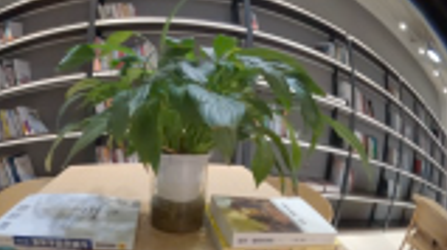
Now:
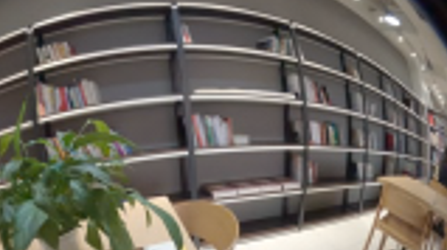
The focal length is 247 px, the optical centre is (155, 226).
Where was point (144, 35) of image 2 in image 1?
[210, 14]
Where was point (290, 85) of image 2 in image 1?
[341, 92]
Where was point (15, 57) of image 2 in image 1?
[73, 11]
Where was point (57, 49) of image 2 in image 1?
[121, 8]
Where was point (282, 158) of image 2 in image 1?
[325, 161]
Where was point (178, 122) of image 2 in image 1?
hidden
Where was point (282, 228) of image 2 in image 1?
hidden
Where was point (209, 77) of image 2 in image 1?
hidden
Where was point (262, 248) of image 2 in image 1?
hidden
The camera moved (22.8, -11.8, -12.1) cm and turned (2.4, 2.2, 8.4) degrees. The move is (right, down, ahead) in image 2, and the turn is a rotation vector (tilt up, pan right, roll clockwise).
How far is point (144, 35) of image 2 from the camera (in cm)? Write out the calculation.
Same point in image 1: (210, 14)
Lens distortion: too large to triangulate
Depth by eye ≈ 157.0 cm
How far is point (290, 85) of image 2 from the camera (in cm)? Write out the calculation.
Same point in image 1: (341, 92)
Lens distortion: too large to triangulate
Depth by eye ≈ 172.7 cm
